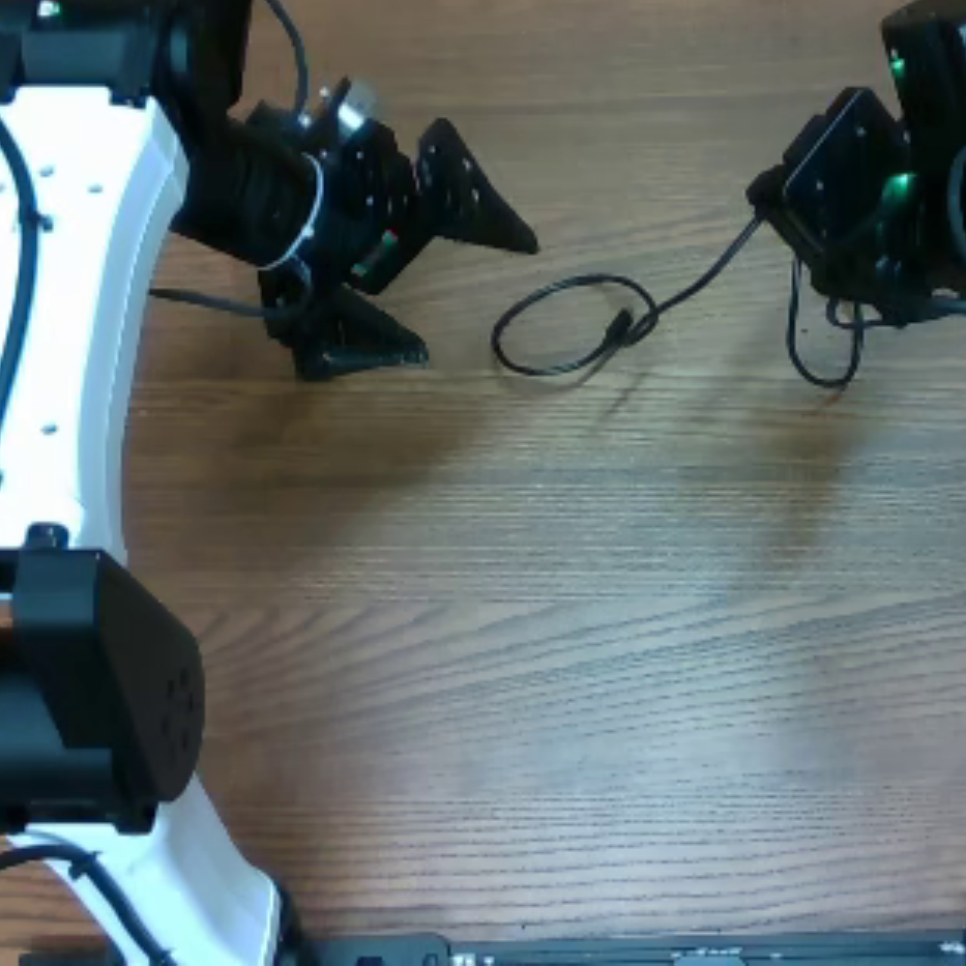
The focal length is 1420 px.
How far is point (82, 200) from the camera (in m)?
0.497
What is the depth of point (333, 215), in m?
0.650
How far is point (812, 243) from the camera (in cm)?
65.2
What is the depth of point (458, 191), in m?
0.646
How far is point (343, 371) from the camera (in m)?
0.717
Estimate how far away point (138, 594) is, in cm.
46.6
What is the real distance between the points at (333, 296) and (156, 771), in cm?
31.4
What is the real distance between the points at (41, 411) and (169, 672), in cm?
10.2
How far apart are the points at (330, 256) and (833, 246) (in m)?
0.232
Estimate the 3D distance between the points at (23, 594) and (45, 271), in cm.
11.6
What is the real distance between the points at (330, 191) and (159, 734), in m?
0.269
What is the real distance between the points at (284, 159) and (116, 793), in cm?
28.8
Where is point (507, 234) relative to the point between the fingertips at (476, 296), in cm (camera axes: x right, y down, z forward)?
2.1, -2.6, -5.2
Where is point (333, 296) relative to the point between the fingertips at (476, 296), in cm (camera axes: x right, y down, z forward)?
-7.4, 0.0, -0.3
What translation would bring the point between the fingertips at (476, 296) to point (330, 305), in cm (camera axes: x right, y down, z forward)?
-7.6, 0.5, 0.0
